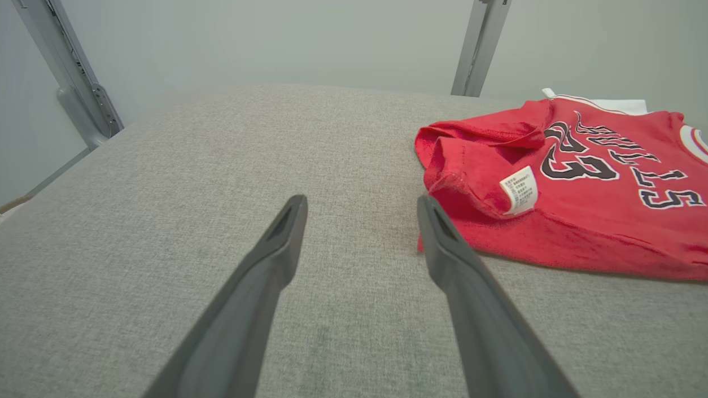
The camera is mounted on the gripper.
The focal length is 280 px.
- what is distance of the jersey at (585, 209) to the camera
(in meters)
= 0.213
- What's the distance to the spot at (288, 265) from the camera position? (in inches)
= 3.2
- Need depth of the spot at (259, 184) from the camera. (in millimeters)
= 236
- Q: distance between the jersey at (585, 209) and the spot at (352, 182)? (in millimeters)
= 191
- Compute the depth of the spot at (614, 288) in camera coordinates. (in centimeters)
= 17.6
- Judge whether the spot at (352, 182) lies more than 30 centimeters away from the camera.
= No.
